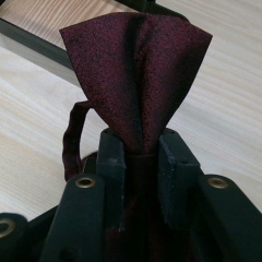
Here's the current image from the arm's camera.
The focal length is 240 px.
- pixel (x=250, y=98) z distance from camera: 257 mm.
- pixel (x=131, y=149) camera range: 91 mm.
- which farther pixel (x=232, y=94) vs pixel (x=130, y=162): Pixel (x=232, y=94).
